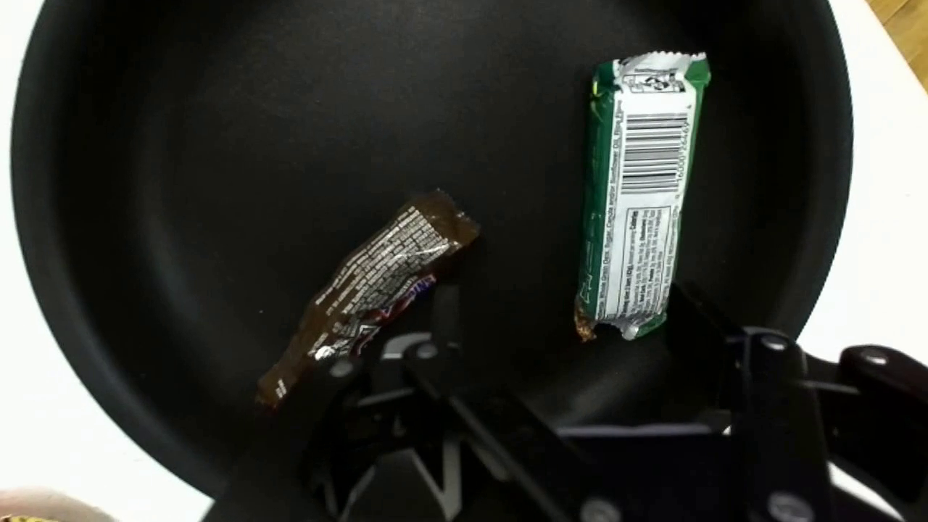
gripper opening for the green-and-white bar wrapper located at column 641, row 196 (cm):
3.8
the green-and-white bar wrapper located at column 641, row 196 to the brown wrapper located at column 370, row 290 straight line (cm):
11.3
